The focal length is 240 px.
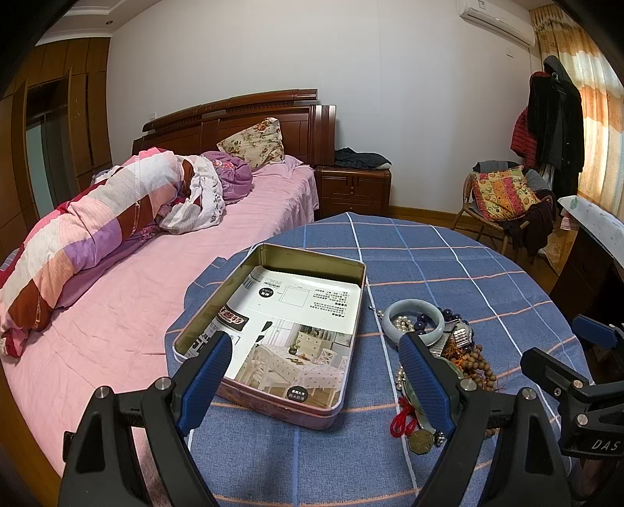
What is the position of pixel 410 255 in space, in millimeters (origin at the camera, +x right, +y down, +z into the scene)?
(167, -23, 392)

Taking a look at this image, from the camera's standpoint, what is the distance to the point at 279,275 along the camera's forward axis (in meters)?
0.34

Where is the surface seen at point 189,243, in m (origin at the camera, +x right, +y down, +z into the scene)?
(-0.431, -0.090, 0.751)

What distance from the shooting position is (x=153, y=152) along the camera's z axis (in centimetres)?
73.3

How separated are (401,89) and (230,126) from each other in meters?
1.43

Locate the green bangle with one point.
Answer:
(454,367)

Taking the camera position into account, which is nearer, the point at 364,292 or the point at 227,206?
the point at 364,292

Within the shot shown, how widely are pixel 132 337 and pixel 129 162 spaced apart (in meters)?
0.68

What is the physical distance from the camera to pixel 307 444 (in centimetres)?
16.0

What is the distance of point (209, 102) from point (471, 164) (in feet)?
7.91

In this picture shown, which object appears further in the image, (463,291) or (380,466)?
(463,291)

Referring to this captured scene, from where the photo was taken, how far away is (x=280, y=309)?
0.949 ft

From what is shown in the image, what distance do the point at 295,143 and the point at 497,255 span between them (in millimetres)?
1618

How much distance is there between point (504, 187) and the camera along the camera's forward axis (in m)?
1.06

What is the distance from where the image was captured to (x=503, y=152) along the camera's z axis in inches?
60.28

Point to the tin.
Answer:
[299, 351]

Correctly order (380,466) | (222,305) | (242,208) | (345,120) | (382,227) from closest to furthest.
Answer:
(380,466) < (222,305) < (382,227) < (242,208) < (345,120)

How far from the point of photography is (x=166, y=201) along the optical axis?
2.621 ft

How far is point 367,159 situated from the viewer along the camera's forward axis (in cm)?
166.1
